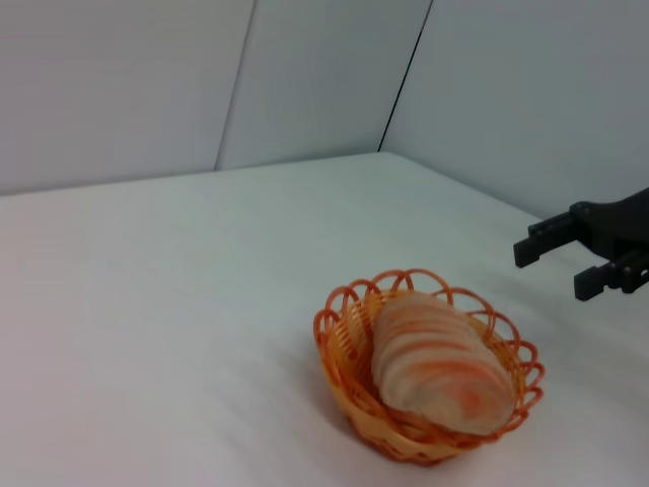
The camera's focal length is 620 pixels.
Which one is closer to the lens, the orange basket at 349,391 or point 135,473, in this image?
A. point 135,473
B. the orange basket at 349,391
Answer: A.
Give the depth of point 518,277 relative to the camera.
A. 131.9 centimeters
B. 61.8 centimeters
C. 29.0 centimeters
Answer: B.
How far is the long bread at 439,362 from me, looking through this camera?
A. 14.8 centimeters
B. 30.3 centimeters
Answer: B.
